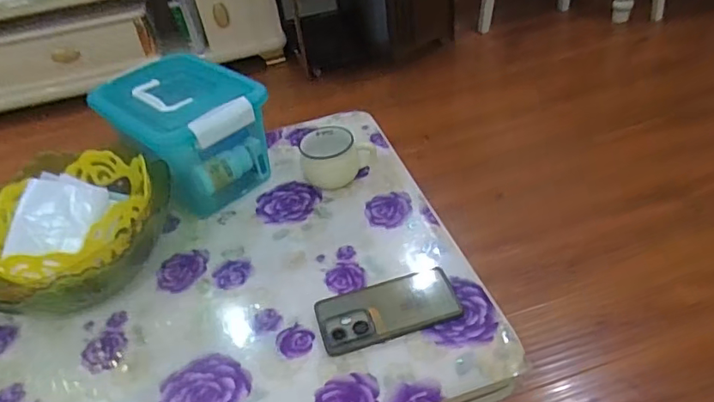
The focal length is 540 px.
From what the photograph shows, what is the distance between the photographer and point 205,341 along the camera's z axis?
0.632 m

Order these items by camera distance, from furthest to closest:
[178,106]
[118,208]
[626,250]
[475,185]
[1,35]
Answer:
[1,35], [475,185], [626,250], [178,106], [118,208]

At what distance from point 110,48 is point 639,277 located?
2.034 meters

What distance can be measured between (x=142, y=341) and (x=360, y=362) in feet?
0.860

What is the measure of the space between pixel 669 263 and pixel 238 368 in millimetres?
1074

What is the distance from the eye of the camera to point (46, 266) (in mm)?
610

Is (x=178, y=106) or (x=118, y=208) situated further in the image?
(x=178, y=106)

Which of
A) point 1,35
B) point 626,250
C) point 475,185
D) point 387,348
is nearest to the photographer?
point 387,348

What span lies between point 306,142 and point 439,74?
1.495m

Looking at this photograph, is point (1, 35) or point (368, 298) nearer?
point (368, 298)

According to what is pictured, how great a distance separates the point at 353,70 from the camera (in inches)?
84.84

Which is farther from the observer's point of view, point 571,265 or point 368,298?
point 571,265

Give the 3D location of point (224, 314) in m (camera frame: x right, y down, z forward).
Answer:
(-0.161, 0.138, 0.658)

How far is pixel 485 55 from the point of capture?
2.293m

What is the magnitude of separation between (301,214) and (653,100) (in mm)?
1424

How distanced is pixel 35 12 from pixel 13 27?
0.493 ft

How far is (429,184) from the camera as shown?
1695mm

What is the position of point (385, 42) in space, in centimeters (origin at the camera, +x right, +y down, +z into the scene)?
(10.9, -59.8, 204.9)

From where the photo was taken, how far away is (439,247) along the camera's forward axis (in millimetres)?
707

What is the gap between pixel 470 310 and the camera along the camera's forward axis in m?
0.620

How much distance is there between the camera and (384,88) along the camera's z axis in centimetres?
209.9

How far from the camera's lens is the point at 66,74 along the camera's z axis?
217.7cm

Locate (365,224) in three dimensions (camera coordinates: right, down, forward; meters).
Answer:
(0.011, 0.033, 0.758)
